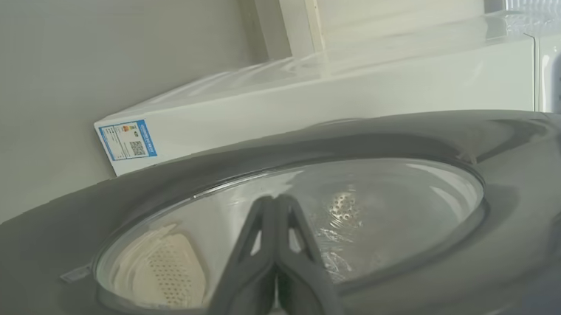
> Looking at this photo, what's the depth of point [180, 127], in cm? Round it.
58
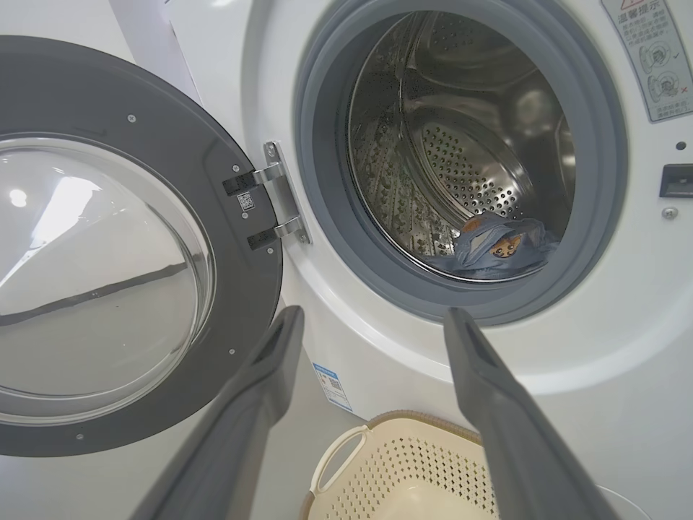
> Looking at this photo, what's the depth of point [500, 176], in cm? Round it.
63
